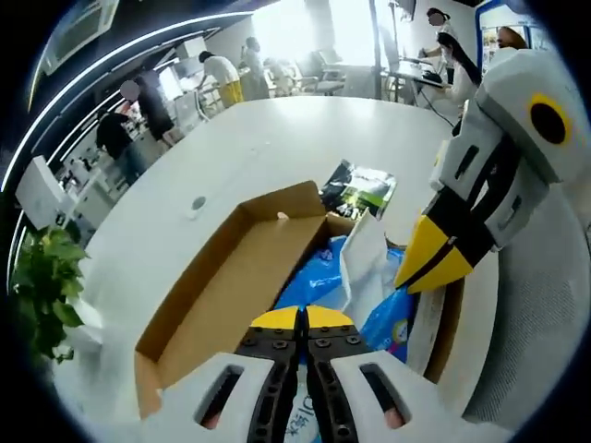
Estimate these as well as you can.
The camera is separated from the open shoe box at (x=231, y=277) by 9.1 inches.
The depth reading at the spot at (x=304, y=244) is 7.3 inches.
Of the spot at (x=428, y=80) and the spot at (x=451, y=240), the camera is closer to the spot at (x=451, y=240).
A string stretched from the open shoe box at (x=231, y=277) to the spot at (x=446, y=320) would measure 9.8 inches.
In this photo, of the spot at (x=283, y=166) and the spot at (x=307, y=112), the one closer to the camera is the spot at (x=283, y=166).
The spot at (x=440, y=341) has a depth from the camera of 4.5 inches.
